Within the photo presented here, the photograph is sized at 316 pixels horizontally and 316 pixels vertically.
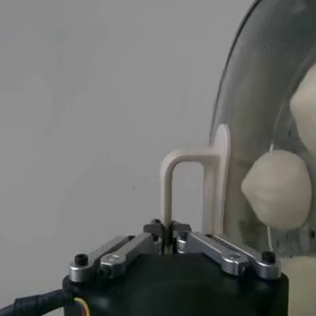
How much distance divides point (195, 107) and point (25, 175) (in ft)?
1.091

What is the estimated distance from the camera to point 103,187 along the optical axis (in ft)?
1.698

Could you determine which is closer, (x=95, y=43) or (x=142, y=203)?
(x=95, y=43)

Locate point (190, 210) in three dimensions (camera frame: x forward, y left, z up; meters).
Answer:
(0.532, -0.060, -0.098)

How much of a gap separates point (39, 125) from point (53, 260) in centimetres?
26.3

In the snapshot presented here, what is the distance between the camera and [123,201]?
524mm

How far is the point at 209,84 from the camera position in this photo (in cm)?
48.8

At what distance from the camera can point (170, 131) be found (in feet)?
1.648

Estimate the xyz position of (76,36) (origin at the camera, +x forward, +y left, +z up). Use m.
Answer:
(0.469, 0.136, 0.203)

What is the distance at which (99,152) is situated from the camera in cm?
50.5

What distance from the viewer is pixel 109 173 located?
1.683ft

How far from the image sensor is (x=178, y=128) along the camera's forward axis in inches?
19.73

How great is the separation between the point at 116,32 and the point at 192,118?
0.193 meters

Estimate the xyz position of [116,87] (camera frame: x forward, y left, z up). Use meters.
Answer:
(0.484, 0.072, 0.120)

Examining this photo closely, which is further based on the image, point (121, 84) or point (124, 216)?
point (124, 216)

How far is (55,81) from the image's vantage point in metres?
0.484

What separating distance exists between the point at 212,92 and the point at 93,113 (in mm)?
211

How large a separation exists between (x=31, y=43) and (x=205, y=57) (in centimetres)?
29.7

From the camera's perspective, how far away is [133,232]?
1.762ft

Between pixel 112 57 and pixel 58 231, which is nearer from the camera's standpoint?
pixel 112 57

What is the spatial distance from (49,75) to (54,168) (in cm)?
16.5
